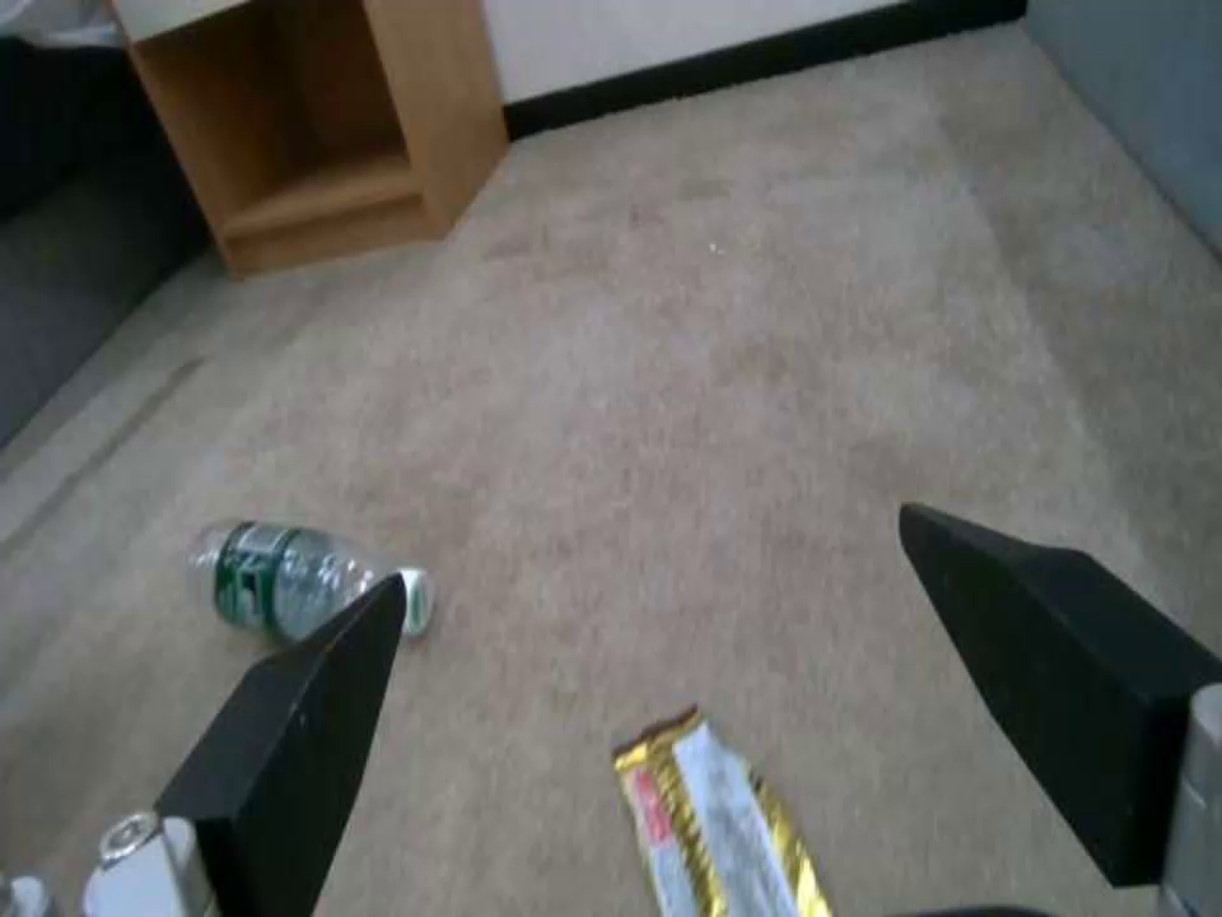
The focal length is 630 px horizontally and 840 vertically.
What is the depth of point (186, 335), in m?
0.90
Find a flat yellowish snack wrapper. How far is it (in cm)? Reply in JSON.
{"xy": [719, 828], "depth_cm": 28.4}
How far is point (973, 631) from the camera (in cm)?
10.7
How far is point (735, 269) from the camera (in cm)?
62.8
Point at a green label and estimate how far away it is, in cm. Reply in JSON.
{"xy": [242, 576], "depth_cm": 40.9}
